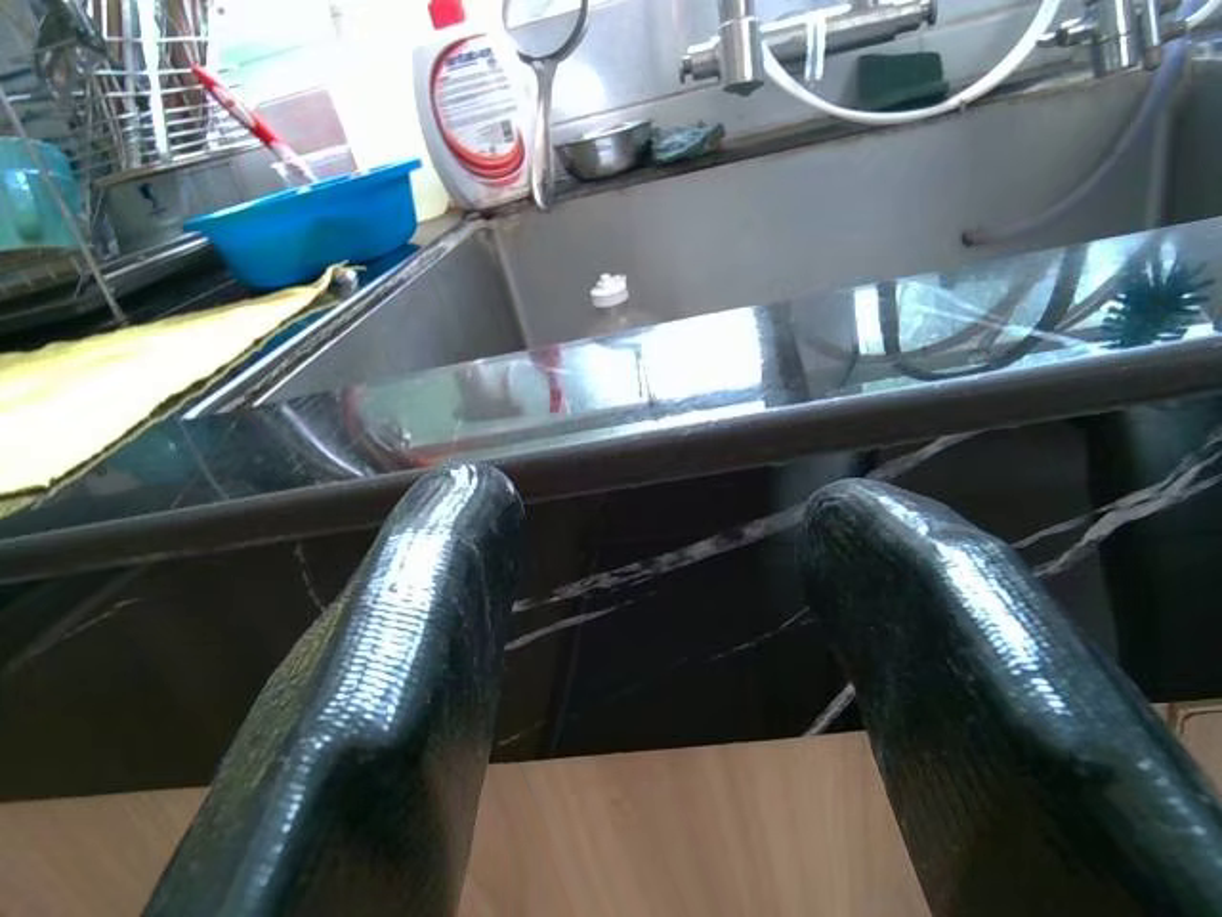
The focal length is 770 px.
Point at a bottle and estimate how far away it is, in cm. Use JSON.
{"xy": [472, 100], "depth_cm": 60.7}
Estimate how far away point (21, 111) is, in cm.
54.1
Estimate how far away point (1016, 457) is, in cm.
16.7
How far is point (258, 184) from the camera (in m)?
0.697
